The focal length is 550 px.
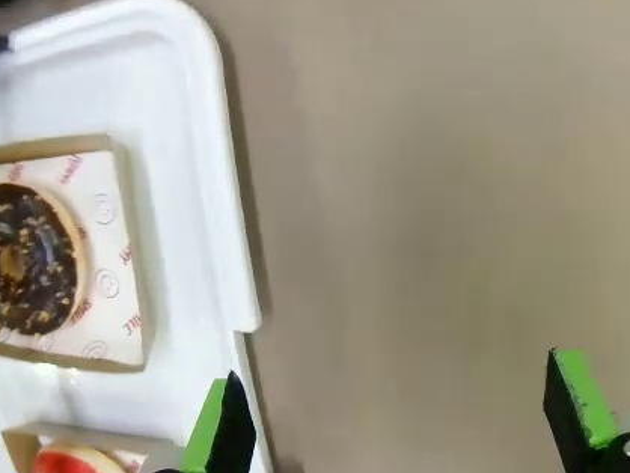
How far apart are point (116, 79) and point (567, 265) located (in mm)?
273

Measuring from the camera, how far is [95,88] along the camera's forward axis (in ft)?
0.915

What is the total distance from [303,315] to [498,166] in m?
0.135

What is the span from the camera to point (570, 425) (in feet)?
0.358

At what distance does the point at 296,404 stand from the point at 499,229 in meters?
0.154

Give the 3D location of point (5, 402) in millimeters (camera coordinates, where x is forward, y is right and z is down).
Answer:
(319, -211, 114)

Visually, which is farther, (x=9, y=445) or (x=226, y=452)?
(x=9, y=445)

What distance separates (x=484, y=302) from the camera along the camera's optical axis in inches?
11.67

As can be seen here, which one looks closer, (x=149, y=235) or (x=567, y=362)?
(x=567, y=362)

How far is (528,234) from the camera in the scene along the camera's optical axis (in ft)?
0.949

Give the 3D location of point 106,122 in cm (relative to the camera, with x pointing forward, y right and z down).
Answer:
(28.2, -11.5, -6.2)

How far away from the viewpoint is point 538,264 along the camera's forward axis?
291 millimetres

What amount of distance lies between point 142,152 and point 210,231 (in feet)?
0.185

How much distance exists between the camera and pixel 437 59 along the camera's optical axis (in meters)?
0.279

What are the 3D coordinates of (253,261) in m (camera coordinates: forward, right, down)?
(0.300, -0.034, 0.014)

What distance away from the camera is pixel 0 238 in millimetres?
296

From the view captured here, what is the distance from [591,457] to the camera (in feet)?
0.309

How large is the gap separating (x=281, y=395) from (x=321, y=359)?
0.034m

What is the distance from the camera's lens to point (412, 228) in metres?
0.293

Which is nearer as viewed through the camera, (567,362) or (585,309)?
(567,362)

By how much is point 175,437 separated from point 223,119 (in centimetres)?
18.9
